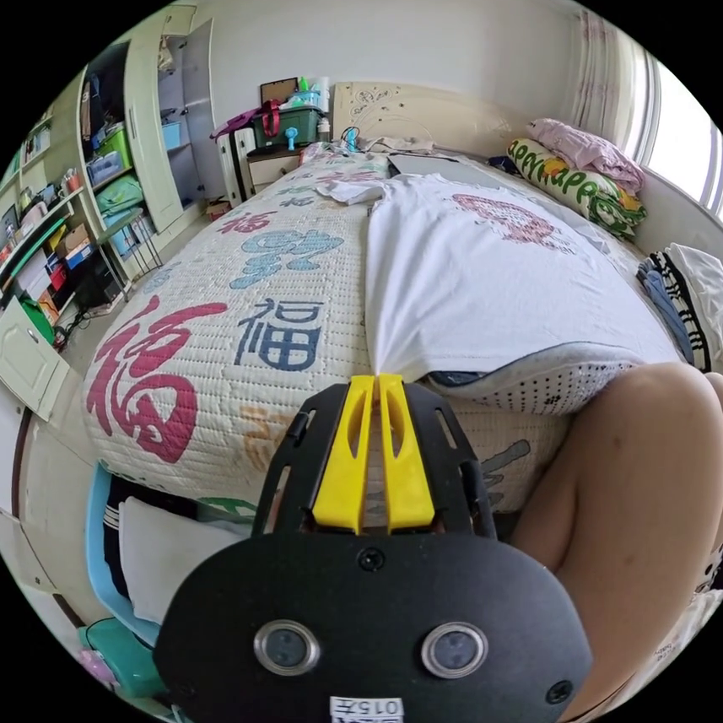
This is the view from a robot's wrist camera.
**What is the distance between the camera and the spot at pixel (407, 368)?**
Roughly 231 millimeters.

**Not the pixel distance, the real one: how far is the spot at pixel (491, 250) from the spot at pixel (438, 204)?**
The distance is about 250 millimeters.

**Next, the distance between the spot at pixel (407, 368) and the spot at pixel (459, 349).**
Roughly 62 millimeters.

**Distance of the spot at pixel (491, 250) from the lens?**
It's roughly 374 millimeters from the lens.

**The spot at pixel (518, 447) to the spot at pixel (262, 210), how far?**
They're about 788 millimeters apart.

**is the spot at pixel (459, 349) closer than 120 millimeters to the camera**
no

